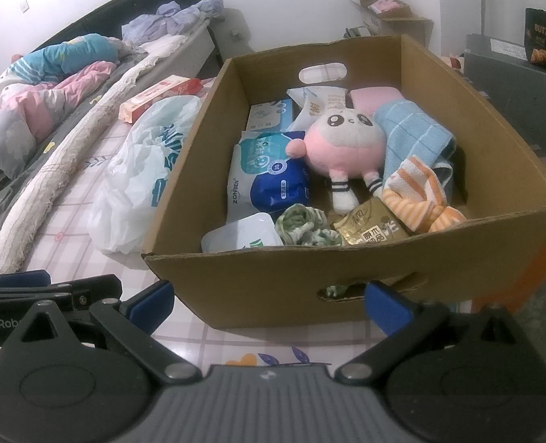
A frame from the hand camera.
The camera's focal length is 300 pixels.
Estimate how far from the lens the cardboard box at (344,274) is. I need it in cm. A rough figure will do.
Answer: roughly 17 centimeters
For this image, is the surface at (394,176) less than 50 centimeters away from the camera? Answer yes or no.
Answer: yes
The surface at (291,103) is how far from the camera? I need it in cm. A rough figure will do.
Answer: roughly 45 centimeters
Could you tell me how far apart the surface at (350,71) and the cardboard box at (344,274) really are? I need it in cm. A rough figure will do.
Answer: roughly 38 centimeters
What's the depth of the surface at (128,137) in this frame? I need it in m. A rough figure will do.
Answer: roughly 0.32 meters
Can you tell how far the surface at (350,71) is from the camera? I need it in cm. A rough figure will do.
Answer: roughly 42 centimeters
